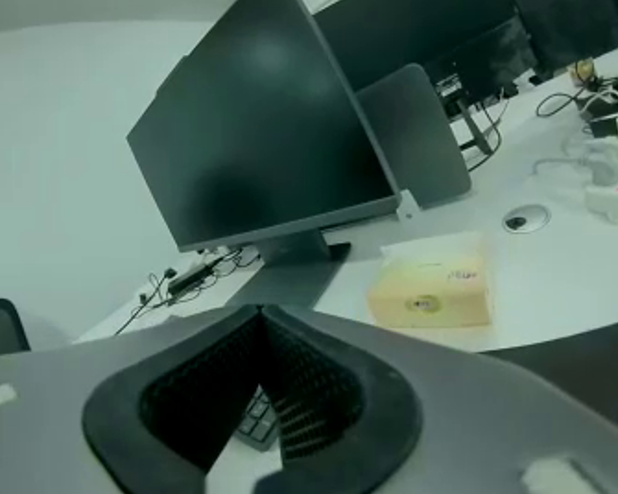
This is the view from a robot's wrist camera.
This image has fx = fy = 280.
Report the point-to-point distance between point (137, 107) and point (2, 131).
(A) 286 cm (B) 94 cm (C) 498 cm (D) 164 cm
B
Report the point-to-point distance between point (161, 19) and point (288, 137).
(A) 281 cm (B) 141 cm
A
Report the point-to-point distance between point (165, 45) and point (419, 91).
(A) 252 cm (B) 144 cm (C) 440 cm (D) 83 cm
A
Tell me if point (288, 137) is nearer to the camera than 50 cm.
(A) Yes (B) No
A
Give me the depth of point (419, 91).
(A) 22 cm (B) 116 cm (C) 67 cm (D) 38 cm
D
